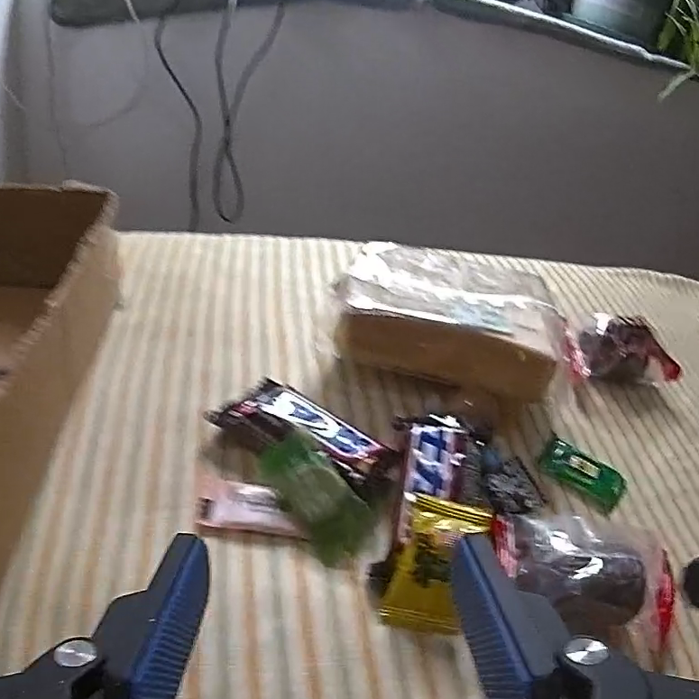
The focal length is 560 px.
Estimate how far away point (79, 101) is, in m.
0.547
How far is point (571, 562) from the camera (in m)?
0.177
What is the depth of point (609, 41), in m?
0.542
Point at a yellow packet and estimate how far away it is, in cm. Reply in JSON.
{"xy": [419, 590], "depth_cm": 18.0}
